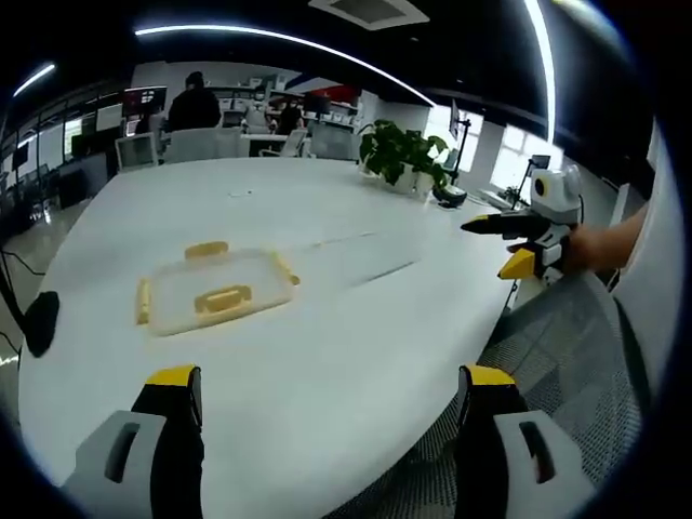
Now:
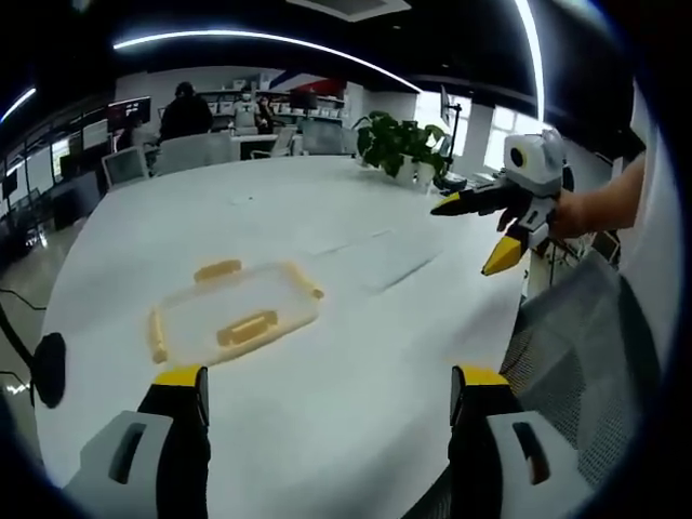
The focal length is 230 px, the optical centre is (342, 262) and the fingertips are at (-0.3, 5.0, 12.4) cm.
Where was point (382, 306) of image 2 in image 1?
[357, 297]
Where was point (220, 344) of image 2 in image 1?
[196, 311]
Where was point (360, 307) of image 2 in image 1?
[334, 296]
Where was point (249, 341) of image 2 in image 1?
[223, 311]
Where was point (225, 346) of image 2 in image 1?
[200, 313]
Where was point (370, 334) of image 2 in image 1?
[340, 321]
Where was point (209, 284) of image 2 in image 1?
[197, 262]
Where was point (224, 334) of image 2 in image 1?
[200, 301]
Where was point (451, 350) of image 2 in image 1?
[424, 345]
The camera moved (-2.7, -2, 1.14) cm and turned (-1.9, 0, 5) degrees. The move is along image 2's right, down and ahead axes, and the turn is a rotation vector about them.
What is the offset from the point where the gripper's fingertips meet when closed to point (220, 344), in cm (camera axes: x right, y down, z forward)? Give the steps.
In image 1: (196, 311)
Lens distortion: noticeable, but triangulation still works here
Corrected for the turn = (196, 311) rotated by (1.9, 0, -5) degrees = (202, 315)
Parallax in y = 315 - 344 = -29 px
Pixels from centre = 315 - 262 = 53 px
Depth = (focal length * move down - pixels from centre * move ahead) / parallax = (230 * (-2) - 53 * 1.14) / (-29) = (-460 - 60.42) / (-29) = -520.42 / (-29) = 17.9 cm
Right of the camera: about -11.2 cm
Down from the camera: about 7.5 cm
From the fingertips = (right, down, depth) - fingertips = (-11.2, 7.5, 17.9) - (-0.3, 5.0, 12.4) = (-10.9, 2.5, 5.5) cm
Would the fingertips close on that exact spot? no
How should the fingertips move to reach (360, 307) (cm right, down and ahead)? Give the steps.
In image 1: (334, 296)
Lens distortion: small
Corrected for the turn = (334, 296) rotated by (1.9, 0, -5) degrees = (337, 289)
Parallax in x = 337 - 360 = -23 px
Pixels from centre = 337 - 342 = -5 px
Depth = (focal length * move right - pixels from centre * move ahead) / parallax = (230 * (-2.7) - (-5) * 1.14) / (-23) = (-621 - (-5.7)) / (-23) = -615.3 / (-23) = 26.8 cm
Right of the camera = (x - centre x) * depth / focal length = (360 - 342) * 26.8 / 230 = 2.1 cm
Down from the camera = (y - centre y) * depth / focal length = (307 - 262) * 26.8 / 230 = 5.2 cm
From the fingertips = (right, down, depth) - fingertips = (2.1, 5.2, 26.8) - (-0.3, 5.0, 12.4) = (2.4, 0.2, 14.4) cm
Would the fingertips close on that exact spot? no
